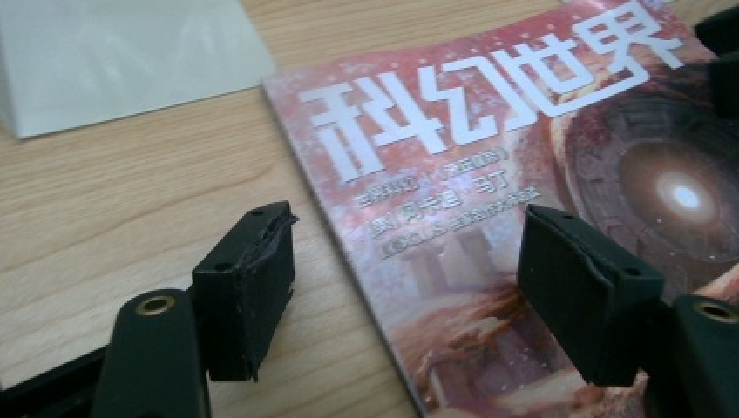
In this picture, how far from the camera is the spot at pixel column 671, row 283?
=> 115 millimetres
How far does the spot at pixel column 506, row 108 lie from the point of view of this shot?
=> 145 millimetres
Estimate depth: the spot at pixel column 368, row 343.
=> 99 millimetres
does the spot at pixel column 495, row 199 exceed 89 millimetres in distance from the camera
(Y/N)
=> Y
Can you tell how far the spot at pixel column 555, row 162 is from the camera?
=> 134 millimetres
